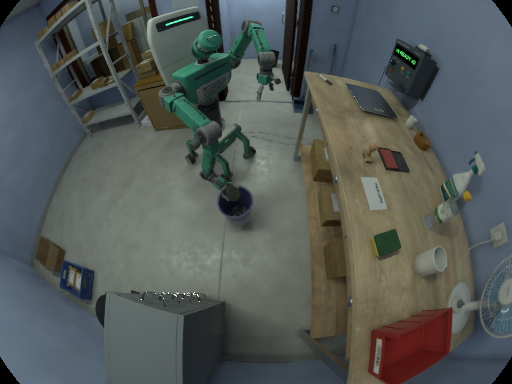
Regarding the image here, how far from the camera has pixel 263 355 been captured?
912mm

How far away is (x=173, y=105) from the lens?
0.813m

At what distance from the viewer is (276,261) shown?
1.268 m

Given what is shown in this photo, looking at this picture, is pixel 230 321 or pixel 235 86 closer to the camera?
pixel 230 321

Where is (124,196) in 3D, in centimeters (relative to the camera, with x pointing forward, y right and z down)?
(154.9, -135.0, 4.6)

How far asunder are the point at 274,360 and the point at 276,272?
0.657 m

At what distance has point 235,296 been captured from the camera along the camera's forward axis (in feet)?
3.744

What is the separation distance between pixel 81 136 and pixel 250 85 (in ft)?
10.020

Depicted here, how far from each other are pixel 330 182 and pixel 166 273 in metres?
1.454

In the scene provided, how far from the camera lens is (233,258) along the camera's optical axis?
1.282m

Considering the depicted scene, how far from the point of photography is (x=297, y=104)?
222.0 centimetres

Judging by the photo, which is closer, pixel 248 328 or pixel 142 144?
pixel 248 328

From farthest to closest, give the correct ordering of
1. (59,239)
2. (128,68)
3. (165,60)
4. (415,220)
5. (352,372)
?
(128,68), (59,239), (165,60), (415,220), (352,372)

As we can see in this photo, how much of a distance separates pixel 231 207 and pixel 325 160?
815 mm

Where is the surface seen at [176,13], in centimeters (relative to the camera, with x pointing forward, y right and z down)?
(62.7, -46.0, -103.3)

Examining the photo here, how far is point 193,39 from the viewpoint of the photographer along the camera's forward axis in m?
0.832

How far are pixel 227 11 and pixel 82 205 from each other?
12.522ft

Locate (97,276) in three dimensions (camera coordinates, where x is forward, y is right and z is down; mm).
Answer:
(1126, -1478, 788)

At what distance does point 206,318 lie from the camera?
663 mm

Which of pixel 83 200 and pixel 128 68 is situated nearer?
pixel 83 200

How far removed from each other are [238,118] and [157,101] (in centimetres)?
97.3

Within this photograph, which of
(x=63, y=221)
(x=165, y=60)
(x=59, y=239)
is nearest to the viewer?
(x=165, y=60)

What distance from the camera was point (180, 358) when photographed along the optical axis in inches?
14.47
